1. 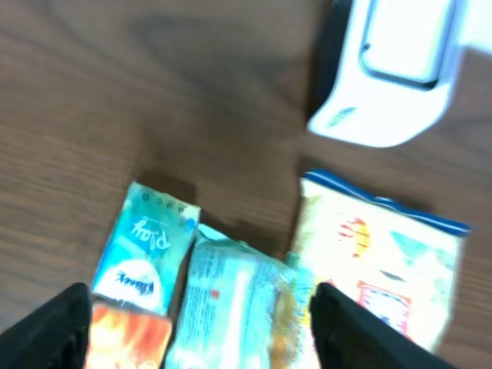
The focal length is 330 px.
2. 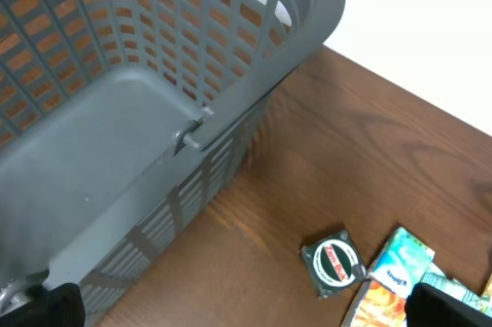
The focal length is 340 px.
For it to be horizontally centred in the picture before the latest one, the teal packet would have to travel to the right.
